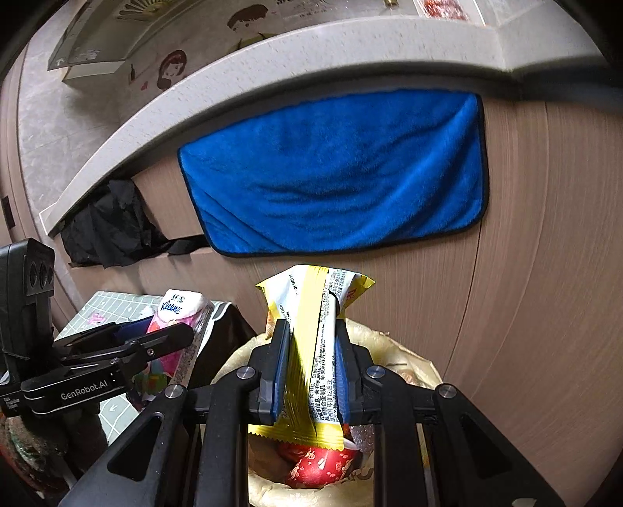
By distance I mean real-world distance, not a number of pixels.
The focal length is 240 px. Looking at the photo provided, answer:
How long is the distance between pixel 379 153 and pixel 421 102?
0.071 meters

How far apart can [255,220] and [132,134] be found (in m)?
0.238

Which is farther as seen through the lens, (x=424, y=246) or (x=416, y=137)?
(x=424, y=246)

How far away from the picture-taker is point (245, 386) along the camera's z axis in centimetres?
7.3

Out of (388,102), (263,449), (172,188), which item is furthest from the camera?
(172,188)

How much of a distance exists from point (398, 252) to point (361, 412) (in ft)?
0.757

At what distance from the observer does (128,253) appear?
0.395 m

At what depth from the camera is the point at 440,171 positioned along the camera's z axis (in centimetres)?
20.0

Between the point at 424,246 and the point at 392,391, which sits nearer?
the point at 392,391

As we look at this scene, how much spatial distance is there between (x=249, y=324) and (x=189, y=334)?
0.259 m

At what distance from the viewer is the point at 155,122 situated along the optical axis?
0.222 m

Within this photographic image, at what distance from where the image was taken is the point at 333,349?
100 millimetres

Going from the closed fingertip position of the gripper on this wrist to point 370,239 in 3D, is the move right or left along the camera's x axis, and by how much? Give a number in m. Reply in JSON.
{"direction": "right", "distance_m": 0.065}

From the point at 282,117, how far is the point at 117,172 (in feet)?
1.069

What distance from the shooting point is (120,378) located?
0.288 feet

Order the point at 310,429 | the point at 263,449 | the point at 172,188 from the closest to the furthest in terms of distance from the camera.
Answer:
1. the point at 310,429
2. the point at 263,449
3. the point at 172,188

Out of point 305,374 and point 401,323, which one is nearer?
point 305,374

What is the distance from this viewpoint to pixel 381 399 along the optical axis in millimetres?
67

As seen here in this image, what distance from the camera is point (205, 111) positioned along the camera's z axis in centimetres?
21.1

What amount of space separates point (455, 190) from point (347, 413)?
0.233m

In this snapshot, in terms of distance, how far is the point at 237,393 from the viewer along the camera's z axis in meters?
0.068

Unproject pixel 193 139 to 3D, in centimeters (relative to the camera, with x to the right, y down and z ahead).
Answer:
(-15.0, -16.0, 25.0)

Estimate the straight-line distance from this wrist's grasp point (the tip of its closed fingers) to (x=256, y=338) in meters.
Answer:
0.182

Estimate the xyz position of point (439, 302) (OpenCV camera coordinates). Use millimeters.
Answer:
(178, 52, 292)

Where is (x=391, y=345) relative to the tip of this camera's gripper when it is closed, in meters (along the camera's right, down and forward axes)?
(0.087, 0.052, 0.110)

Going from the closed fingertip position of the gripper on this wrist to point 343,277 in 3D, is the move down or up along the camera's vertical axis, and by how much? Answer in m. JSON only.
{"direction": "up", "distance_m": 0.029}

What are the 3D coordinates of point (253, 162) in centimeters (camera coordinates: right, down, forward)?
(-6.3, -11.3, 24.3)
